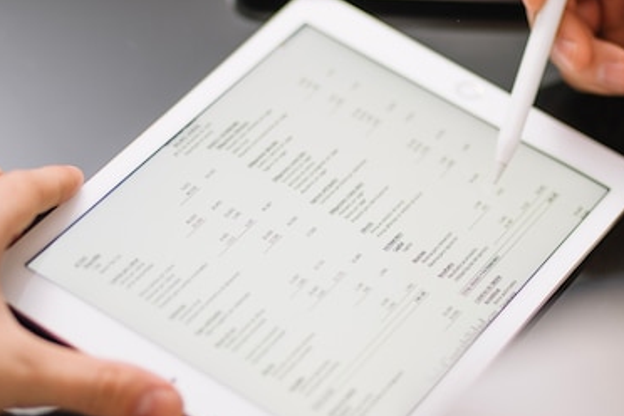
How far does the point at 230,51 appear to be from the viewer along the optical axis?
2.33 ft

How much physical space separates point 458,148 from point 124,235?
0.19 meters

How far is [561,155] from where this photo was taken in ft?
2.17

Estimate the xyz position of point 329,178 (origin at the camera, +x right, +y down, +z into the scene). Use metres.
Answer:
(0.01, -0.02, 0.63)

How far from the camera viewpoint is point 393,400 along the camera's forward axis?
0.55 metres

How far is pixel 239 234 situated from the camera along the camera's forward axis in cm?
61

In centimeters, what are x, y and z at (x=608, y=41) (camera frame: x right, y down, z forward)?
(19, -10, 73)

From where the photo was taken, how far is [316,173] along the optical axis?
0.63m

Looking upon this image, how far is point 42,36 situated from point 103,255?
19 cm

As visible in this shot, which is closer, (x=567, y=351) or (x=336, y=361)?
(x=567, y=351)

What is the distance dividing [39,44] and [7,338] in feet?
0.77

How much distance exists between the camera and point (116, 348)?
561 millimetres

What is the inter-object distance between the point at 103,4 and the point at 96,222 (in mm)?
186

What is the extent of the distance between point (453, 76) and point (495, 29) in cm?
7

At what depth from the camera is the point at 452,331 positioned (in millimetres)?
579

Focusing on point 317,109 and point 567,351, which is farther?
point 317,109

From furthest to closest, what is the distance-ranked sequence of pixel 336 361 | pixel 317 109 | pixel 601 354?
pixel 317 109 → pixel 336 361 → pixel 601 354

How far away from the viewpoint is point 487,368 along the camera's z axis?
57 centimetres

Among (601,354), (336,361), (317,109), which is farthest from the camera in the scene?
(317,109)

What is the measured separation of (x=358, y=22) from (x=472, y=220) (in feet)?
0.51

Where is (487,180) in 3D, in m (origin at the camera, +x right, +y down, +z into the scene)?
(0.10, -0.02, 0.64)

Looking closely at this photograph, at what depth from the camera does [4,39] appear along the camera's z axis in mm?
714
